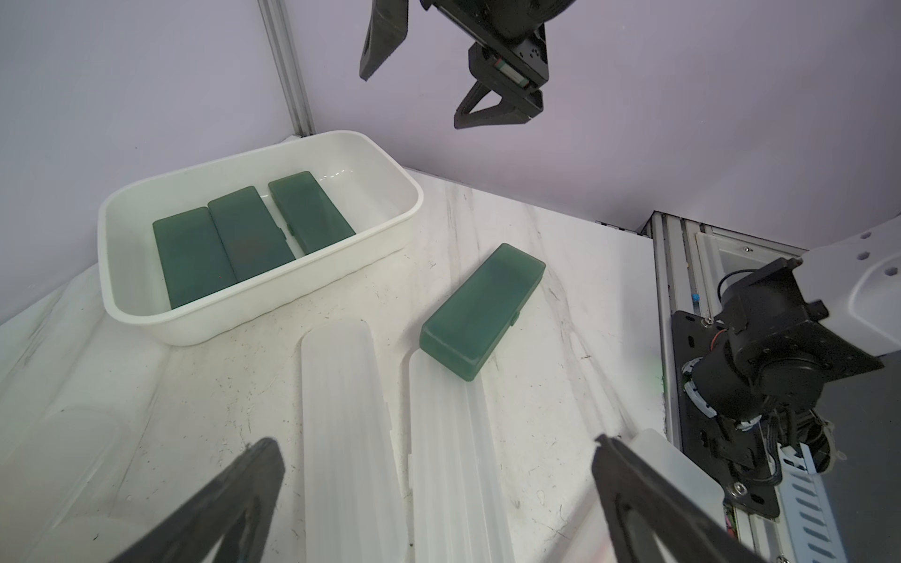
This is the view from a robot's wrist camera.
### Could you work out the distance between the green case @ (467, 325) and the white storage box @ (373, 192) (cm)? A rough figure will do. Number only.
30

### From this vantage point, how far off is the white storage box @ (373, 192) (cm)? A rough figure will do. Number only.
53

### Wider than 5 cm? I mean the green case @ (467, 325). (yes/no)
Yes

